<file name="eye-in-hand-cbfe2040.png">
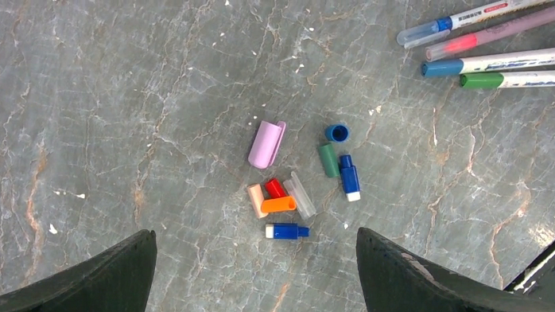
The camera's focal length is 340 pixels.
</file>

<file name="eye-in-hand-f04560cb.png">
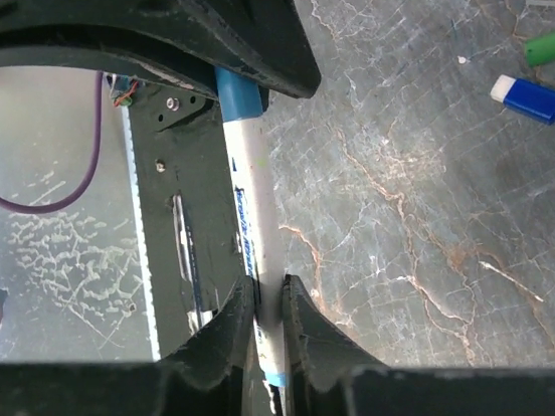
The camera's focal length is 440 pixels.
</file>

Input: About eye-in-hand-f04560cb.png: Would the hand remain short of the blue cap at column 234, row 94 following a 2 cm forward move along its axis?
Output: Yes.
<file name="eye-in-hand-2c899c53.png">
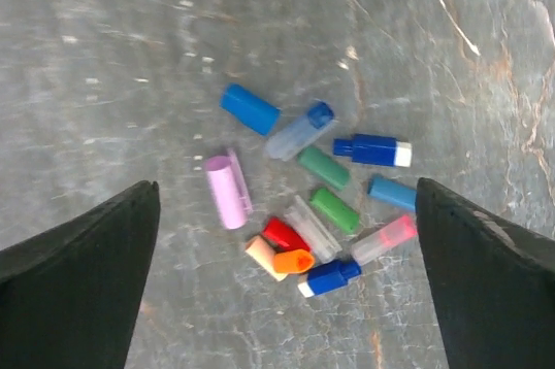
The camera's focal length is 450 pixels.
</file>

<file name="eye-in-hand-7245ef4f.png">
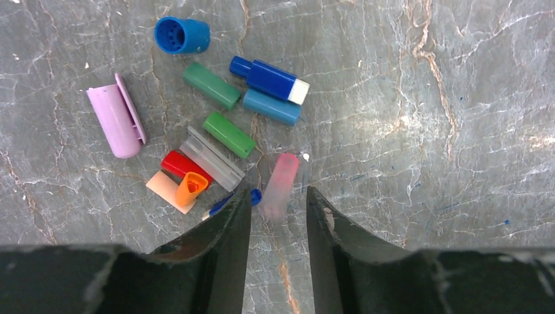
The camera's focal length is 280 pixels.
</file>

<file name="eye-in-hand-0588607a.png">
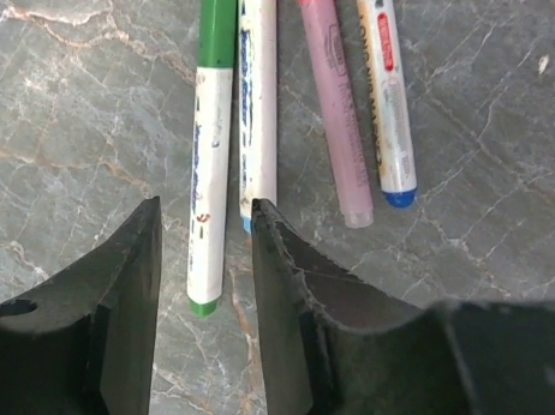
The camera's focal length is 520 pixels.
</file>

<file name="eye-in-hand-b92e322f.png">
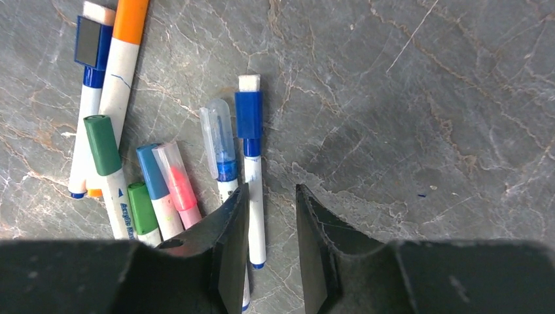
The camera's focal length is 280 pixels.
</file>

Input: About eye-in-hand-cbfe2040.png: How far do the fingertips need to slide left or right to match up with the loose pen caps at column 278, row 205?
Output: It's 2.0 cm right.
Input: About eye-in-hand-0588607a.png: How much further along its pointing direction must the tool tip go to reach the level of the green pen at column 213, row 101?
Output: Estimated 4.5 cm.
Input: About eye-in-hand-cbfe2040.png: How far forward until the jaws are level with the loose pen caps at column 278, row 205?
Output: Looks like 10.5 cm.
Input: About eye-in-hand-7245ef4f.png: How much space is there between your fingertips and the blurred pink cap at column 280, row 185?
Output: It measures 2.6 cm.
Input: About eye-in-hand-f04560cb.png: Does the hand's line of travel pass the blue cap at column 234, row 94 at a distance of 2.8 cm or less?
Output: No.
